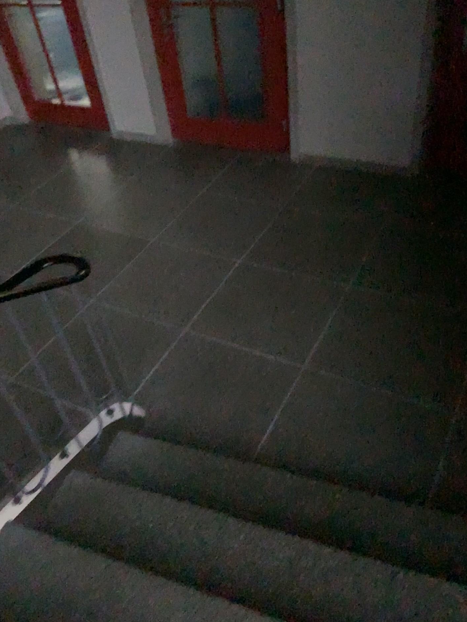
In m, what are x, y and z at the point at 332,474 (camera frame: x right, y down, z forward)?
(0.41, 0.68, 2.23)

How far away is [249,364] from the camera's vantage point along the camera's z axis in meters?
2.76

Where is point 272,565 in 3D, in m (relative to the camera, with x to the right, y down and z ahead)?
(0.12, 0.82, 1.70)

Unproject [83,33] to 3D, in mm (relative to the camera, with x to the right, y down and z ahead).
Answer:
(-1271, -2349, 4455)

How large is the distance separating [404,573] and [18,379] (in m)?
2.08

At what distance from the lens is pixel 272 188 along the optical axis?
158 inches

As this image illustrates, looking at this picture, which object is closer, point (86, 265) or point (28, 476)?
point (28, 476)

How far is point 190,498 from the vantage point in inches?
81.5

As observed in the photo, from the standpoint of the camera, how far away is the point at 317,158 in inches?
165

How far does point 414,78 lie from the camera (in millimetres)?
3475

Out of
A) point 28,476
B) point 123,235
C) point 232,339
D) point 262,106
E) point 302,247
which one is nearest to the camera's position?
point 28,476

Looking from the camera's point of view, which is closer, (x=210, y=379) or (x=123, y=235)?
(x=210, y=379)

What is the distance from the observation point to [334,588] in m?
1.64

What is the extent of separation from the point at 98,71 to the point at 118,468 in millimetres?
3796

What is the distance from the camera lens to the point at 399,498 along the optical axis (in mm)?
2072

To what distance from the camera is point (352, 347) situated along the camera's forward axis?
9.08ft

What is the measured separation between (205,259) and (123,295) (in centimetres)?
58

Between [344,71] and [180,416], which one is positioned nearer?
[180,416]

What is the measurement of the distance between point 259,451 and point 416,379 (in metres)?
0.85

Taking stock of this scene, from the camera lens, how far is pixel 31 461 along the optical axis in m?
2.50

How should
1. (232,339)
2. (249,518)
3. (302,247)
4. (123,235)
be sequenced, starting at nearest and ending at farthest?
1. (249,518)
2. (232,339)
3. (302,247)
4. (123,235)

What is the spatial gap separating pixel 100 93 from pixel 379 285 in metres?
3.23

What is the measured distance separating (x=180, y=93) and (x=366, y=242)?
7.31ft
